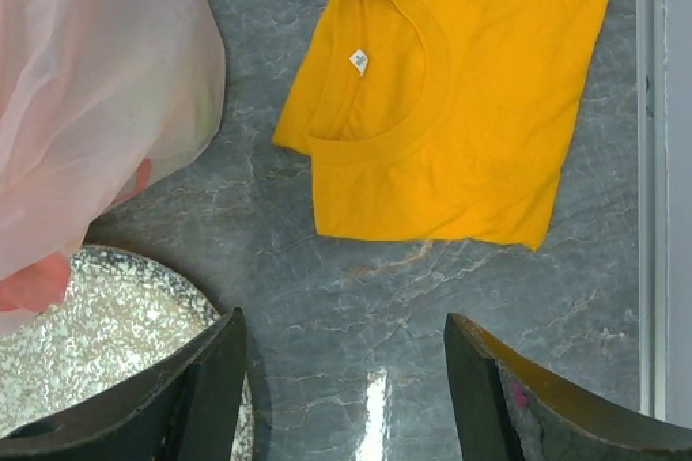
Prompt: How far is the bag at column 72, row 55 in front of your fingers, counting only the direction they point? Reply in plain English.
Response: Looking down the gripper's axis, the fingertips are behind the bag at column 72, row 55 by 7.2 inches.

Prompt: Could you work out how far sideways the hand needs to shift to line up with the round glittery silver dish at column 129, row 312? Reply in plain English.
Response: Measured left/right from the fingertips, the round glittery silver dish at column 129, row 312 sits 6.9 inches to the left.

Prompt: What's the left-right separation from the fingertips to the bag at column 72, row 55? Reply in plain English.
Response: Measured sideways from the fingers, the position of the bag at column 72, row 55 is 5.7 inches to the left.

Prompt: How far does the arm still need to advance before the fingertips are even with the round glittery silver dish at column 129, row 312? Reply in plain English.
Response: Looking down the gripper's axis, the fingertips are behind the round glittery silver dish at column 129, row 312 by 6.3 inches.

